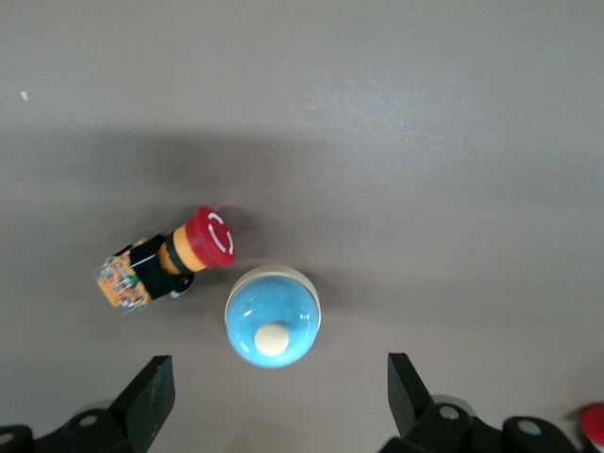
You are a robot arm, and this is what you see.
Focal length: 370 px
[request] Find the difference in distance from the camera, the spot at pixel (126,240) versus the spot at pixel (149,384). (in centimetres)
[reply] 11.1
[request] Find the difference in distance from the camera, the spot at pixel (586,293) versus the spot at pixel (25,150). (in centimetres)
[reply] 3.6
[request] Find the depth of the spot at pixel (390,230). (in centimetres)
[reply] 24.2
